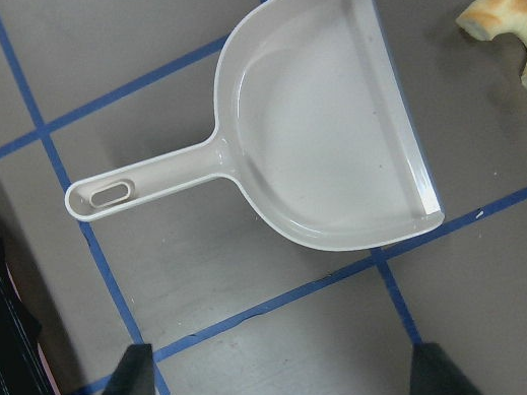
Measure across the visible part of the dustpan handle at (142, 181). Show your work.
Real size ≈ 12.8 cm
Edges: (66, 207), (226, 153)
Size in pixels = √((226 - 66)² + (207 - 153)²) = 169 px
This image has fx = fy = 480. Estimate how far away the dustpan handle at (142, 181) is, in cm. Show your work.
Depth = focal length · real size / size in pixels = 480 · 12.8 / 169 = 36.4 cm
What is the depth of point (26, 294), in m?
0.458
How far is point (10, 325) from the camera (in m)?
0.413
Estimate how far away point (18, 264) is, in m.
0.456
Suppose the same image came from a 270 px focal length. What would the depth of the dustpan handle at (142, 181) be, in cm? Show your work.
Depth = focal length · real size / size in pixels = 270 · 12.8 / 169 = 20.4 cm
